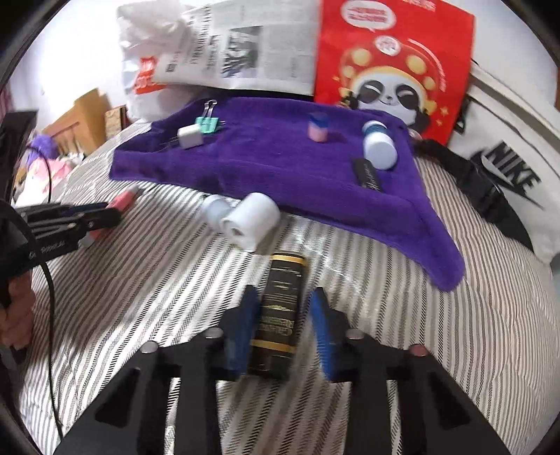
Can you tell how far pixel [268, 254] is from the camera (inches)? Use a full sentence.

From the lens, pixel [268, 254] is about 5.9 in away.

From where the camera sits, does pixel [314, 296] lie nearer than pixel [202, 193]? (yes/no)

yes

From the camera's viewpoint, is pixel [393, 405] closer in than pixel [207, 153]? (yes/no)

yes

At what distance from the camera does pixel [442, 280] appear (inches)? Use a full sentence.

In this image, the depth of pixel [442, 280] is roughly 4.9 in.

What's the depth of pixel [390, 101] in this frame (inches)? Use a full sentence.

Along the camera's viewing axis, pixel [390, 101] is 9.5 in out.

Estimate the distance that separates pixel [202, 193] and pixel [268, 254]. [inches] Use a full sentence.

From pixel [202, 193] to pixel [268, 254] it is 3.7 in.

Give me the direct distance from pixel [314, 296] to pixel [390, 101]. [inches] Use a full sentence.

Measured in 3D, the distance from pixel [314, 296] to pixel [390, 101] is 11.7 in.

